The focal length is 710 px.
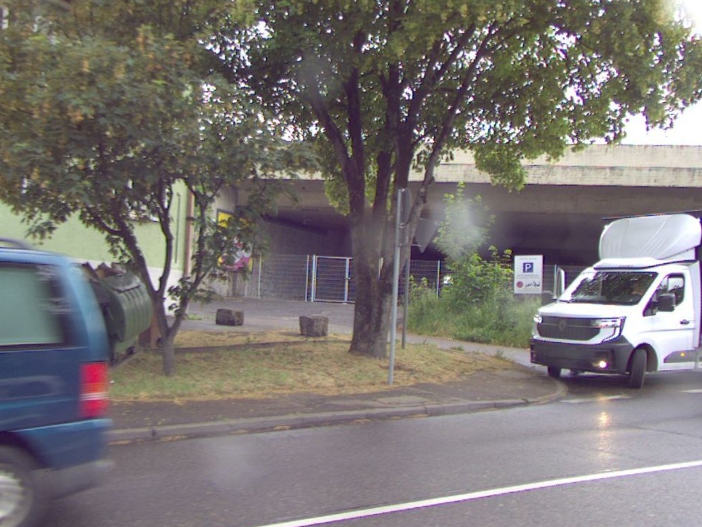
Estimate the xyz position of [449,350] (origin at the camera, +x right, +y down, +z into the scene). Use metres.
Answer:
(1.95, 1.72, 14.96)

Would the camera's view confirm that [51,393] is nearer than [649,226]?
Yes

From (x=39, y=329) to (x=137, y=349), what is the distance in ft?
2.20

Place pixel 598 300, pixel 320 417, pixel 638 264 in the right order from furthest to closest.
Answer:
pixel 638 264 → pixel 598 300 → pixel 320 417

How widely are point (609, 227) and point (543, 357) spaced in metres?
3.39

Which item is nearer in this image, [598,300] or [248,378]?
[248,378]

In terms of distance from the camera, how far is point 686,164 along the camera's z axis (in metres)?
33.3

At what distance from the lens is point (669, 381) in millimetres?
13456

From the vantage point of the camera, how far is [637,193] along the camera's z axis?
118ft

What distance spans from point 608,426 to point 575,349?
16.6ft

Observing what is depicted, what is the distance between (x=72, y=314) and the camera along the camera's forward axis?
442 centimetres

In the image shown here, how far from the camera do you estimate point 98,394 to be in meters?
4.44

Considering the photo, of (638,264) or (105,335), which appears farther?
(638,264)

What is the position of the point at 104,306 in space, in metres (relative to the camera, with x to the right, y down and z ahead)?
(-1.66, 0.28, 4.62)

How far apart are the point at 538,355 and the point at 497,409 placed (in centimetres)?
445

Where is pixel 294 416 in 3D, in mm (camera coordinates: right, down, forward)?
(-713, 1822, 8779)

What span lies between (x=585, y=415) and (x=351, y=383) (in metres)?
3.46

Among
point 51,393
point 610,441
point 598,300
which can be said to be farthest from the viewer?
point 598,300

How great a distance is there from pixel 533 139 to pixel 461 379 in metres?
5.99

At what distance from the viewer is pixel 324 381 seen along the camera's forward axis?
11165 millimetres

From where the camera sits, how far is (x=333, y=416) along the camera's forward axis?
9109 millimetres

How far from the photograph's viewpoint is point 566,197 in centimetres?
3602

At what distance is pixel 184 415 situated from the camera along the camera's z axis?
8.02 metres
